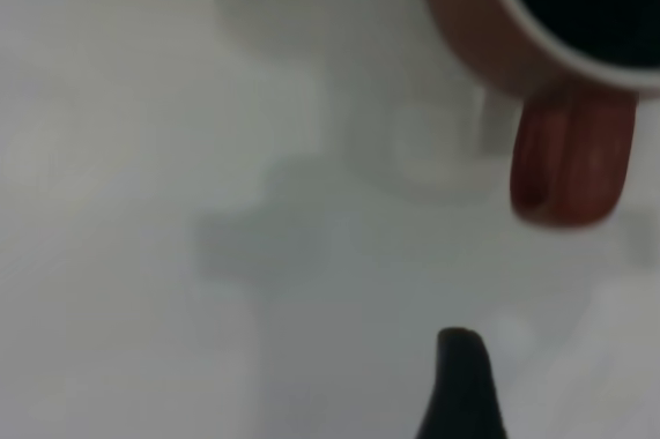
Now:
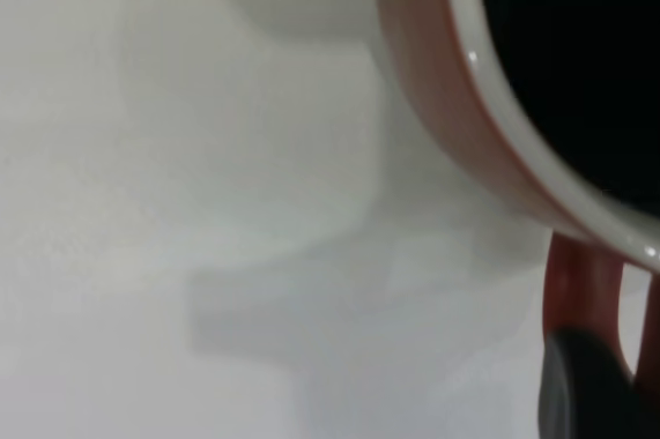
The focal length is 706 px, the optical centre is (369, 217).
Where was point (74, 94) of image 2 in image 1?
out of view
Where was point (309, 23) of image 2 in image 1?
out of view
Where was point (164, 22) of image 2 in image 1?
out of view
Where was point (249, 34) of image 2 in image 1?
out of view
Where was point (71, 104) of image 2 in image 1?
out of view
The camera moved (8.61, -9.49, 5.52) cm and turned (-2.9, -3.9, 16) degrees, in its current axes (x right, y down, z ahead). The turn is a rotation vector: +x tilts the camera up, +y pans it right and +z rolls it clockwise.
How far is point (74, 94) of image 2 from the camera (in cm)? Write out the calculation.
In image 1: out of view, so can't triangulate
Depth by eye ≈ 17.3 cm
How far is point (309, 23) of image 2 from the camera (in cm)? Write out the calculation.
In image 1: out of view, so can't triangulate
Depth by eye ≈ 16.8 cm
